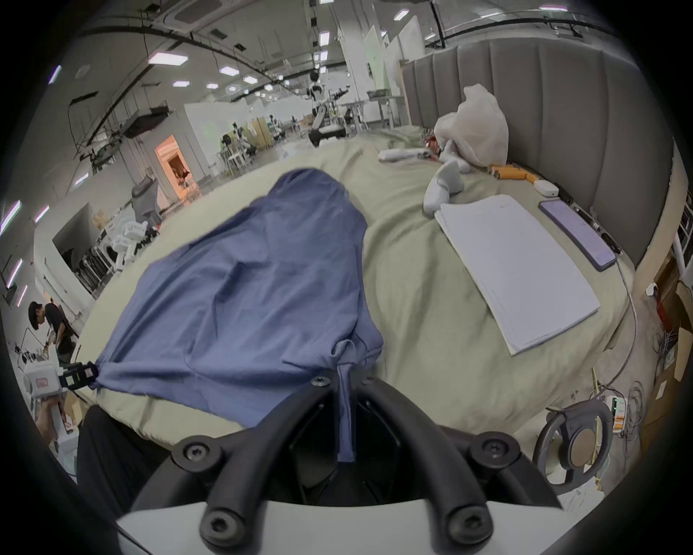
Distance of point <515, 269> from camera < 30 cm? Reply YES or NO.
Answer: YES
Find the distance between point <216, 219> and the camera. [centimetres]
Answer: roughly 51.6 cm
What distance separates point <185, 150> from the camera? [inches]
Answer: roughly 173.3 in
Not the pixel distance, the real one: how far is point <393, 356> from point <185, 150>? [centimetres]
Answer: roughly 795.2 cm
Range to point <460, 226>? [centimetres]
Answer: roughly 23.4 cm
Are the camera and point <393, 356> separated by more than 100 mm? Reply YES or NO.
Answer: YES
